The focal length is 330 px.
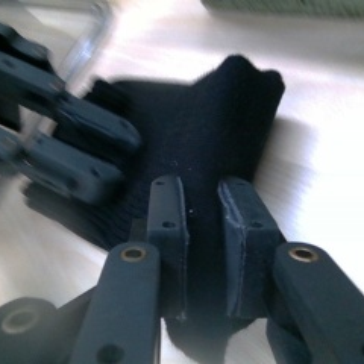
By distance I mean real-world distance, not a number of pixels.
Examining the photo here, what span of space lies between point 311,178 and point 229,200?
1.90 inches

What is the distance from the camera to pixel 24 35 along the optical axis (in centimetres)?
31.6

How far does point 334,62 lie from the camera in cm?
13.3

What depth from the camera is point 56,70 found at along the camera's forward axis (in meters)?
0.254

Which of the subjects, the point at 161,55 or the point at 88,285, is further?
the point at 161,55

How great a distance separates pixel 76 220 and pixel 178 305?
10.7 cm

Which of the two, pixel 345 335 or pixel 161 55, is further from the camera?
pixel 161 55

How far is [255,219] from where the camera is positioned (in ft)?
0.247

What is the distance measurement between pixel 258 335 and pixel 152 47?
16.9 cm

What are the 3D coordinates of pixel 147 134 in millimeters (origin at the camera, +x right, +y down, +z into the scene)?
(-17, -24, 163)

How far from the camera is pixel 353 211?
109 millimetres

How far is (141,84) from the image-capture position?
184 mm

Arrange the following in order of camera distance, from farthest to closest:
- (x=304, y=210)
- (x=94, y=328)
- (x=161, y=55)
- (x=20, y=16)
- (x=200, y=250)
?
(x=20, y=16), (x=161, y=55), (x=304, y=210), (x=200, y=250), (x=94, y=328)

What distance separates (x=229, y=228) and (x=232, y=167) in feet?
0.099

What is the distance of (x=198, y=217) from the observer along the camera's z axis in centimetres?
9.5

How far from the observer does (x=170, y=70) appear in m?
0.184

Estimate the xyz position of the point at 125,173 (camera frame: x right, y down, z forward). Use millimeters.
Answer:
(-27, -4, 158)
